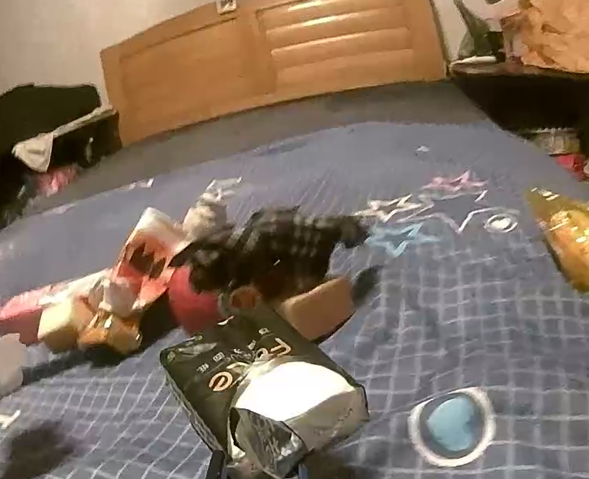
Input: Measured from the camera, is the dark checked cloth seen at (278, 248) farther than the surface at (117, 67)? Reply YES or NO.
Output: NO
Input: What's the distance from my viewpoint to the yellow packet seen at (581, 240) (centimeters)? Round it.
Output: 26
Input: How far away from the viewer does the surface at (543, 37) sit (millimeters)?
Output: 1258
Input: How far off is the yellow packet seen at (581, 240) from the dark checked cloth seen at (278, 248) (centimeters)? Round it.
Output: 21
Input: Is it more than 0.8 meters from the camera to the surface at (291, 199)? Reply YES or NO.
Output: NO
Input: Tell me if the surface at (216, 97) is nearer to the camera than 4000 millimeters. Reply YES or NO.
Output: YES
